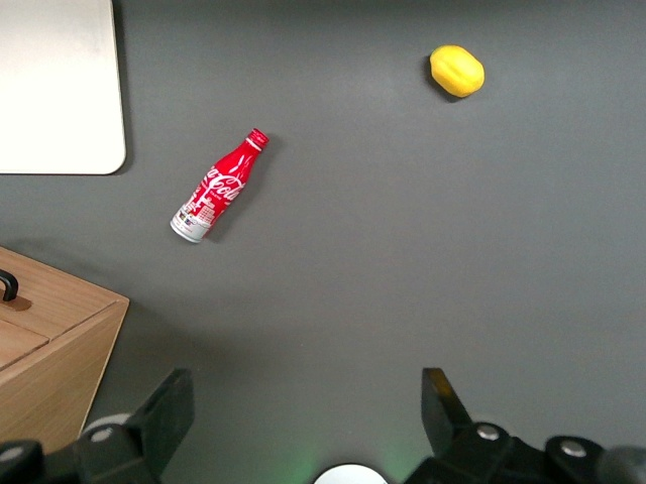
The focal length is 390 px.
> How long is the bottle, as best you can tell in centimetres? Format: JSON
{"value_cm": 18.6}
